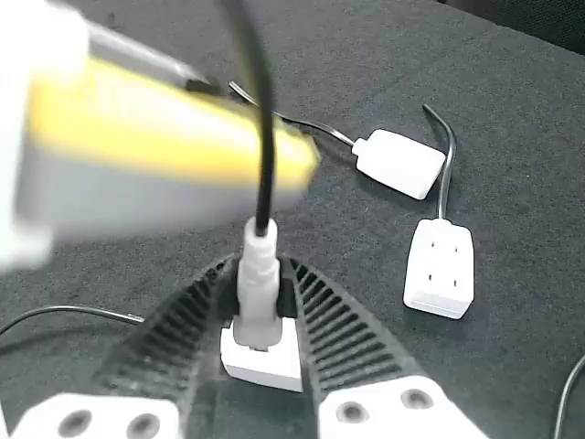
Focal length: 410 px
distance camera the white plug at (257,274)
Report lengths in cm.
That's 11.3 centimeters.

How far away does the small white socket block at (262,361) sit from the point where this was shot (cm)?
Somewhere near 18.3 centimeters.

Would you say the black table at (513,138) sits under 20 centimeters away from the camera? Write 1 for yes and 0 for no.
0

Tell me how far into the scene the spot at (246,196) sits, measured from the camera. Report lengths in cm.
Around 10.6 centimeters.

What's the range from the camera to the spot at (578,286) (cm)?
I'd say 22.2 centimeters.

